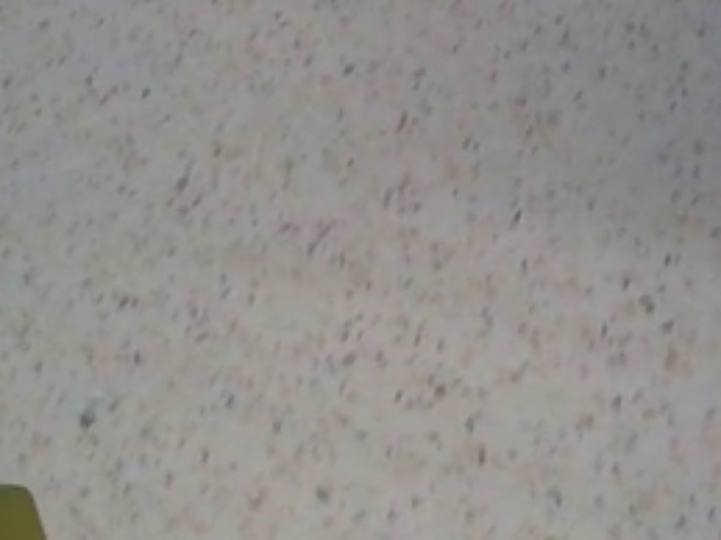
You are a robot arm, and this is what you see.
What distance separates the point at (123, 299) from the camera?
348 mm.
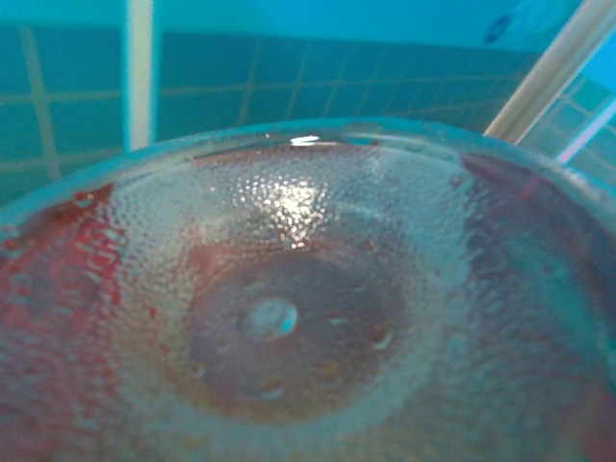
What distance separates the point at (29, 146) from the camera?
172 mm.
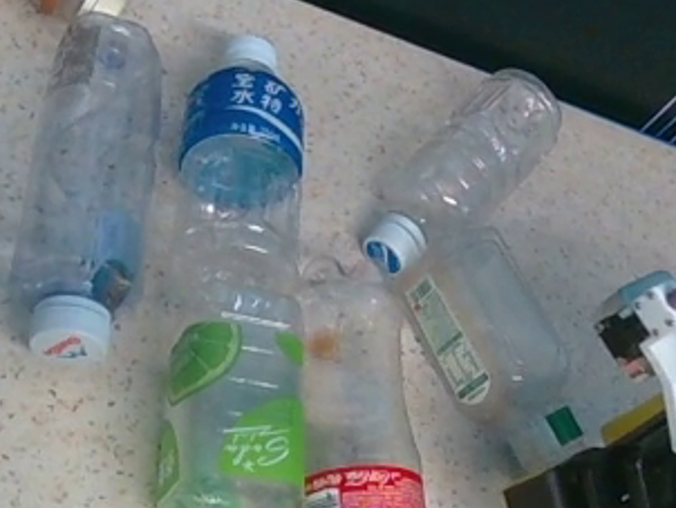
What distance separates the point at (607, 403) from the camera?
556 mm.
